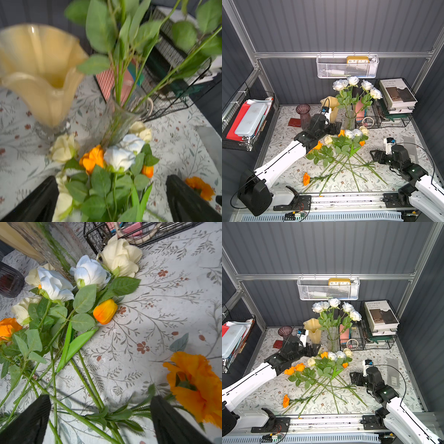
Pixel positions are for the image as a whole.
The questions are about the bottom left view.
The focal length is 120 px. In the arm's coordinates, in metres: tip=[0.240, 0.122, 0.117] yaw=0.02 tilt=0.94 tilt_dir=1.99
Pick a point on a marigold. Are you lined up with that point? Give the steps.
Marigold: pixel (198, 391)
Spot straight below the gripper: (137, 393)
Offset right in the image ≈ 0.070 m
Offset up in the image ≈ 0.007 m
Image right, in the arm's axes = (cos(yaw), sin(yaw)) = (cos(0.02), sin(0.02)) = (1.000, 0.020)
Image up, in the arm's axes = (-sin(yaw), cos(yaw)) = (-0.020, 1.000)
Move = offset right * image right + offset up * image up = 0.070 * (1.000, 0.020) + 0.007 * (-0.020, 1.000) = (0.070, 0.008) m
Goal = tip + move = (0.240, 0.122) + (0.070, 0.008) = (0.310, 0.130) m
Distance to move = sqrt(0.070^2 + 0.008^2) = 0.070 m
Lined up (within 0.02 m)? 0.070 >= 0.02, so no
